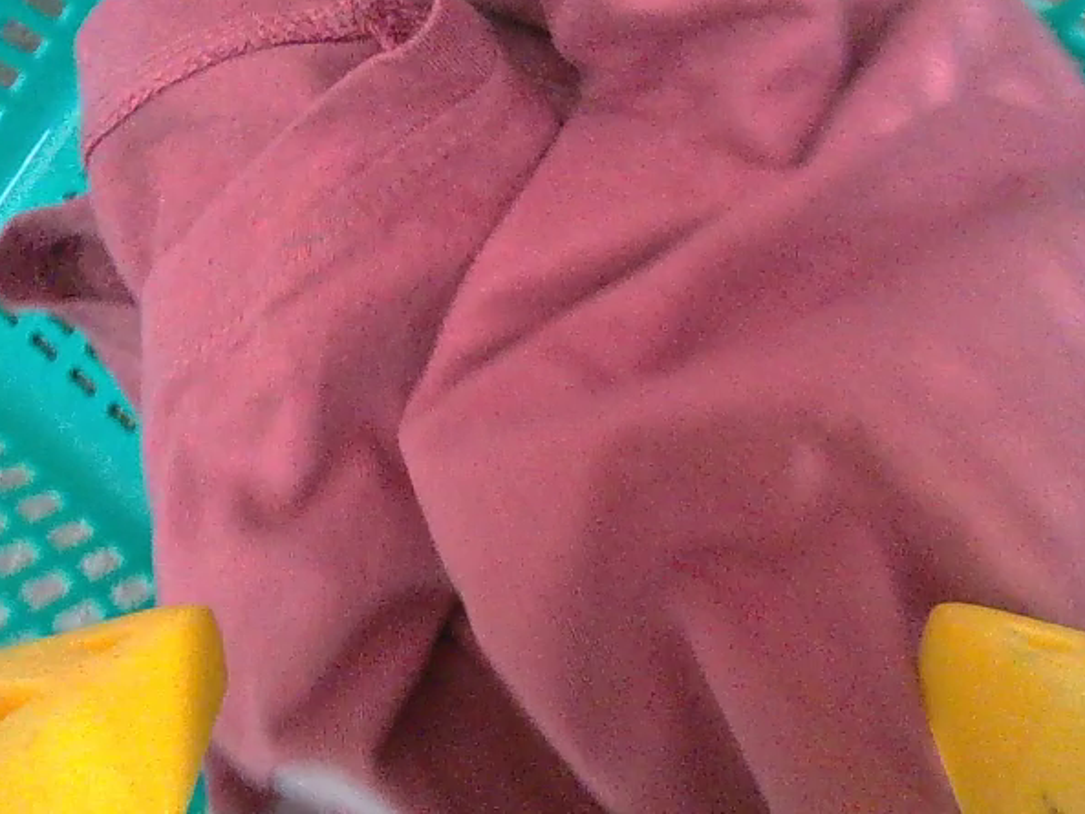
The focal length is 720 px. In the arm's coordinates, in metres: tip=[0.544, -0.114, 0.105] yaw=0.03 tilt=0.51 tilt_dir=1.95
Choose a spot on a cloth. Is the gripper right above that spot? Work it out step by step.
Cloth: pixel (619, 321)
Spot straight below the gripper: (581, 616)
Error right in the picture ≈ 0.004 m
Error up in the picture ≈ 0.043 m
Picture right, in the arm's axes = (cos(yaw), sin(yaw)) = (cos(0.03), sin(0.03)) = (1.000, 0.030)
Picture up, in the arm's axes = (-sin(yaw), cos(yaw)) = (-0.030, 1.000)
Move = error right * picture right + error up * picture up = 0.004 * (1.000, 0.030) + 0.043 * (-0.030, 1.000) = (0.003, 0.043) m
Goal = tip + move = (0.544, -0.114) + (0.003, 0.043) = (0.547, -0.071) m
Length of the move = sqrt(0.003^2 + 0.043^2) = 0.043 m
Lined up (within 0.02 m)? 0.043 >= 0.02, so no
